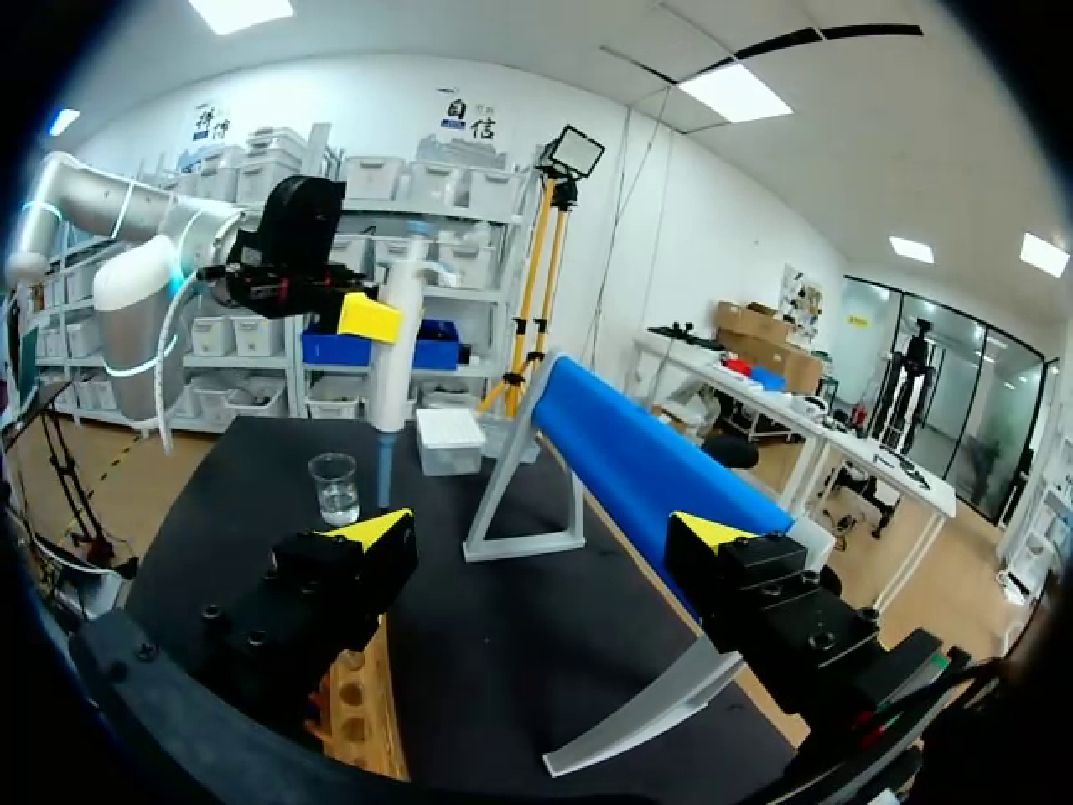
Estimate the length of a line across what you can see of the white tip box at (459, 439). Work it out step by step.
Real span ≈ 11.2 cm
Edge pixels: (417, 443), (484, 438)
Span in the image = √((484 − 417)² + (443 − 438)²) = 67 px
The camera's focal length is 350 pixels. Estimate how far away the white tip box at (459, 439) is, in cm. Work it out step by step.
Depth = focal length × real span ÷ span in the image = 350 × 11.2 ÷ 67 = 58.5 cm
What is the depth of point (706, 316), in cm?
304.3
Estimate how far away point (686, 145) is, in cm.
236.0
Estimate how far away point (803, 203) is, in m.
2.718
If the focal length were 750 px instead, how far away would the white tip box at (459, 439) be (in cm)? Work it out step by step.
Depth = focal length × real span ÷ span in the image = 750 × 11.2 ÷ 67 = 125.4 cm
